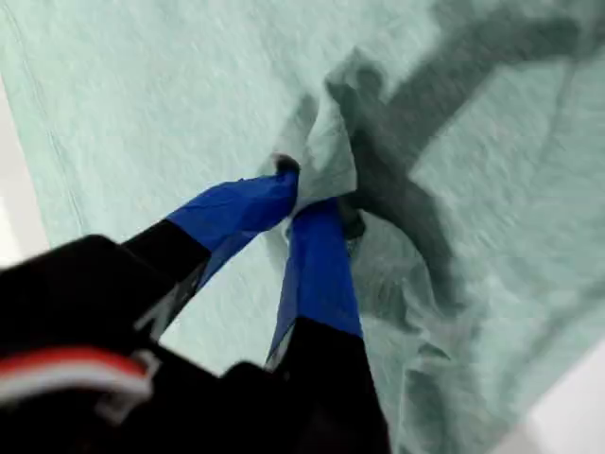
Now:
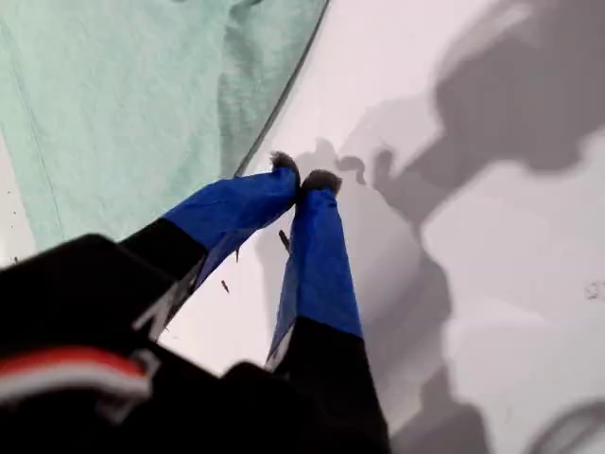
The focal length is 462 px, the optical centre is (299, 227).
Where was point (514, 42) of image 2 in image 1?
out of view
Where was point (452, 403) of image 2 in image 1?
out of view
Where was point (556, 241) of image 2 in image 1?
out of view
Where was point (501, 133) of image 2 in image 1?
out of view
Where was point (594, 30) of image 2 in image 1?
out of view
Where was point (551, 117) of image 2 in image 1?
out of view
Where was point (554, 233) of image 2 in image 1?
out of view
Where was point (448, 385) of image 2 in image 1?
out of view
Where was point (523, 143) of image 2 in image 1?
out of view
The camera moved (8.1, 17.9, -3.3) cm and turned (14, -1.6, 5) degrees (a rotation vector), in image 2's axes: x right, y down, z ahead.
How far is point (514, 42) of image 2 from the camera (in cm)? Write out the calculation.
Same point in image 1: out of view, so can't triangulate
Depth: about 16.5 cm
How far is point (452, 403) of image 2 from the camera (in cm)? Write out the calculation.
Same point in image 1: out of view, so can't triangulate
Depth: about 18.9 cm
